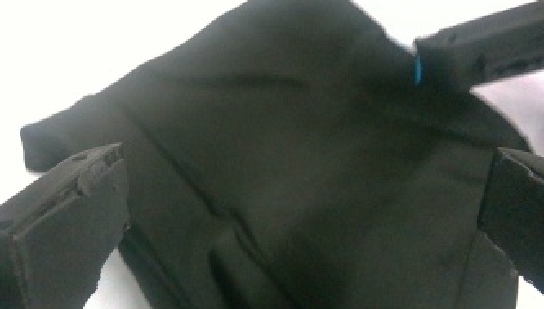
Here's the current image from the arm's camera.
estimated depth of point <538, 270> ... 3 inches
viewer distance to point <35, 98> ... 7 inches
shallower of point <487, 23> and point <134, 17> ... point <487, 23>
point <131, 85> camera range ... 7 inches
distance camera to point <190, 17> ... 8 inches
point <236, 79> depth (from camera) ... 7 inches
